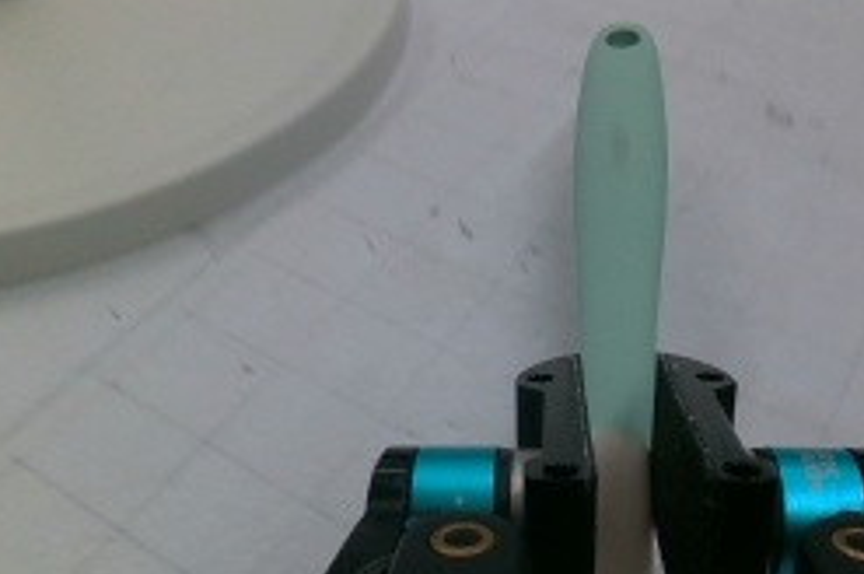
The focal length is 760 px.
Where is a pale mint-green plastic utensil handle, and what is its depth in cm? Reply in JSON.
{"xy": [620, 110], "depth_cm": 14.8}
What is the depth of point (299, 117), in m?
0.175
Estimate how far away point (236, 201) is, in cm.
17.1
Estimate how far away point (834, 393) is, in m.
0.149
